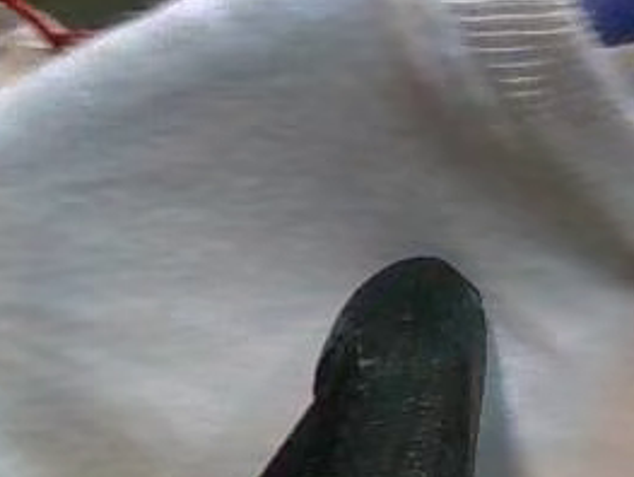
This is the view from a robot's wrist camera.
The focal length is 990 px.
Depth reading at the white T-shirt located at [145, 290]? Round it.
~11cm.
please estimate depth for the point at [300, 165]
Round it.
~10cm.
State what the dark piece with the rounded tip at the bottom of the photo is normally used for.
It is used for gripping and holding objects.
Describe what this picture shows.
A blurry close-up of white fabric with a ribbed band, with a dark, rounded gripper finger in front of it and bits of red and blue at the top corners.
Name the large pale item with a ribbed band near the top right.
A white shirt
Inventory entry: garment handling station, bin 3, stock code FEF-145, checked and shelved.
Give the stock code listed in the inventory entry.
FEF-145
